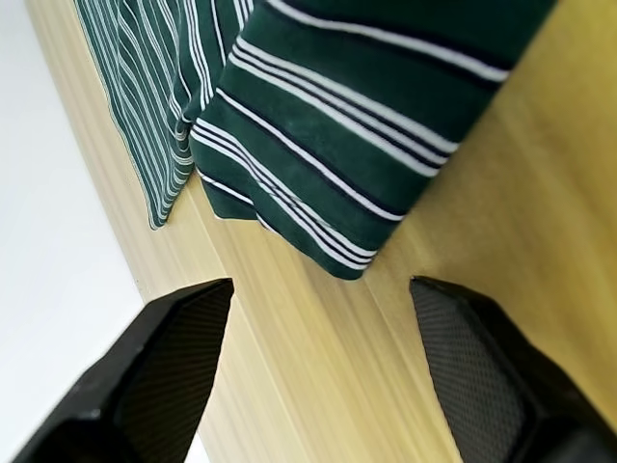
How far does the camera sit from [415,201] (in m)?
0.09

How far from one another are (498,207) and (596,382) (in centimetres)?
5.3

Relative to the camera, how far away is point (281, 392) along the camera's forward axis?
0.20 m

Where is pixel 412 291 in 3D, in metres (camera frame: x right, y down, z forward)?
(0.034, 0.014, 0.101)

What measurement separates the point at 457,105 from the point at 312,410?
0.573ft

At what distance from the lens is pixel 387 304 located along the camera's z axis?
4.61 inches

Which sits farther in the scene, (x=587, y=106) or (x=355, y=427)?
(x=355, y=427)

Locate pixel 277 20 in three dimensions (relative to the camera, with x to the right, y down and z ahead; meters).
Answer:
(-0.011, -0.068, 0.086)

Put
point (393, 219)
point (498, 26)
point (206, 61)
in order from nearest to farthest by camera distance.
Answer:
1. point (498, 26)
2. point (393, 219)
3. point (206, 61)

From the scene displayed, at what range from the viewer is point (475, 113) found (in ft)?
0.24

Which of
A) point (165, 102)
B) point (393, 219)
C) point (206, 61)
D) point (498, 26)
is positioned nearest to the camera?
point (498, 26)

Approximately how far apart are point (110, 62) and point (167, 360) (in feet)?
1.01

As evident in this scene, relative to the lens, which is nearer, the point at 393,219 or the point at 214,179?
the point at 393,219

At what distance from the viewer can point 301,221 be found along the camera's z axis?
111 millimetres

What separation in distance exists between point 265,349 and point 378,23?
0.618 feet

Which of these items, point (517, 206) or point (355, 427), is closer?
point (517, 206)

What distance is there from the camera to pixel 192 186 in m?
0.22

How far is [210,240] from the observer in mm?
221

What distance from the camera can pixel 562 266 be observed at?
7.5cm

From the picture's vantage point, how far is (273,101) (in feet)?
0.32

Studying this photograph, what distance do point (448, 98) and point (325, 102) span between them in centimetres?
3.4

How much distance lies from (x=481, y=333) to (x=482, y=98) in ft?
0.18

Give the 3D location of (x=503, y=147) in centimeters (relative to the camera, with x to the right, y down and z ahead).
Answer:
(5.0, -2.7, 7.6)
